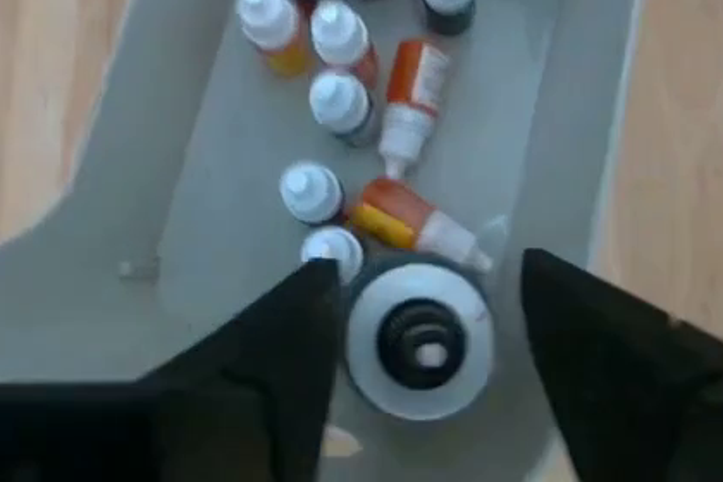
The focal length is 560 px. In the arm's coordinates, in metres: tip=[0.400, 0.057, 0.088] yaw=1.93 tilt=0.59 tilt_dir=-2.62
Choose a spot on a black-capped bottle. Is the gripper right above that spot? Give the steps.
Black-capped bottle: pixel (417, 339)
Going straight down, the gripper lands at: (437, 277)
Offset right in the picture ≈ -0.005 m
Offset up in the picture ≈ -0.016 m
Picture right, in the arm's axes = (cos(yaw), sin(yaw)) = (cos(1.93), sin(1.93)) = (-0.352, 0.936)
Picture up, in the arm's axes = (-sin(yaw), cos(yaw)) = (-0.936, -0.352)
Move = offset right × picture right + offset up × picture up = -0.005 × (-0.352, 0.936) + (-0.016) × (-0.936, -0.352) = (0.017, 0.001) m
Target = tip + move = (0.400, 0.057) + (0.017, 0.001) = (0.417, 0.058) m
Length of the move = √(0.017² + 0.001²) = 0.017 m
Lined up (within 0.02 m)? 0.017 < 0.02, so yes
